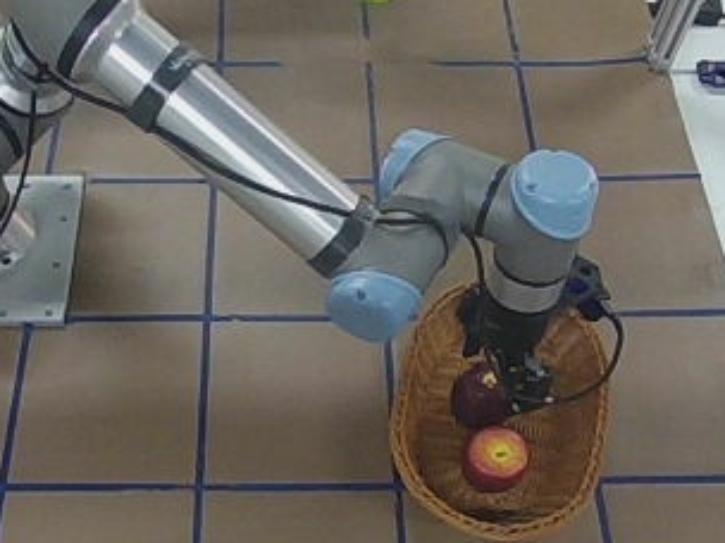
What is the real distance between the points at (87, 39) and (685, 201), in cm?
93.2
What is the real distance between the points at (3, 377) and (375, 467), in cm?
49.3
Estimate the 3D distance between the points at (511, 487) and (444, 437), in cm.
9.9
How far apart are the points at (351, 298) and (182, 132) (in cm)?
19.8
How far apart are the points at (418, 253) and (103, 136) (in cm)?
73.9
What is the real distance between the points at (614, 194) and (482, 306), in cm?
52.6
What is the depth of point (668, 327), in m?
1.168
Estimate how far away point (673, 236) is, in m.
1.246
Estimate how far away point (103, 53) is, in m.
0.706
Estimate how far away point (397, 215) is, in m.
0.767
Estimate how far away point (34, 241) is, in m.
1.210
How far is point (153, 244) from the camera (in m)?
1.248
